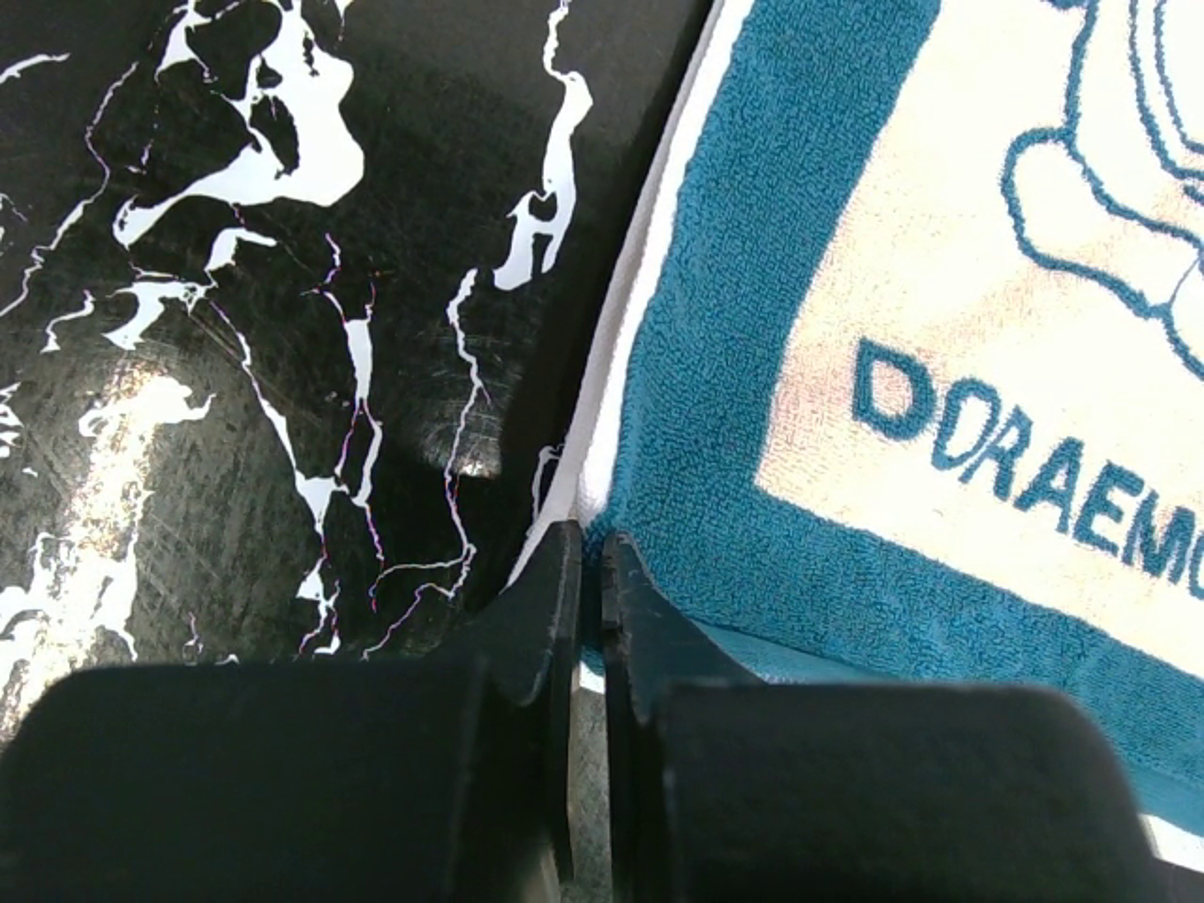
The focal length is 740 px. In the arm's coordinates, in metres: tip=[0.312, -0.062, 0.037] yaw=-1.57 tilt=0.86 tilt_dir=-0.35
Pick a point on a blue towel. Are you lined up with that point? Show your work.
Blue towel: at (888, 424)
Where the gripper would land if lowered straight down: (595, 553)
Offset right in the picture ≈ 0.096 m
Offset up in the picture ≈ 0.027 m
Picture right, in the arm's axes = (cos(yaw), sin(yaw)) = (cos(-1.57), sin(-1.57)) = (0.001, -1.000)
Picture up, in the arm's axes = (-sin(yaw), cos(yaw)) = (1.000, 0.001)
Move = offset right · picture right + offset up · picture up = 0.096 · (0.001, -1.000) + 0.027 · (1.000, 0.001) = (0.027, -0.096) m
Goal = tip + move = (0.312, -0.062) + (0.027, -0.096) = (0.339, -0.158) m
Distance to move = √(0.027² + (-0.096)²) = 0.100 m
Lined up (within 0.02 m)? 0.100 ≥ 0.02, so no
